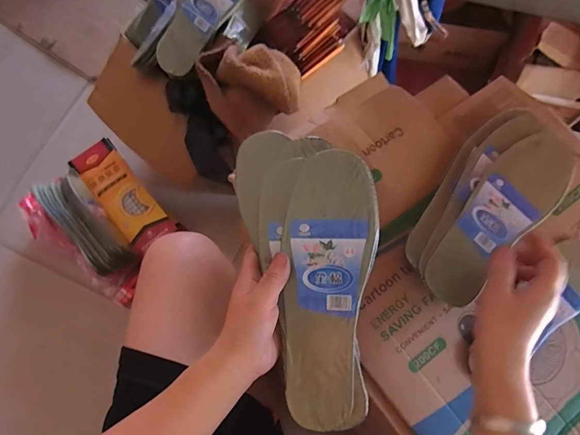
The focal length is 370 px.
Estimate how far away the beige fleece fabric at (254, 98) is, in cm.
61.7
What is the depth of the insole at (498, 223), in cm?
42.8
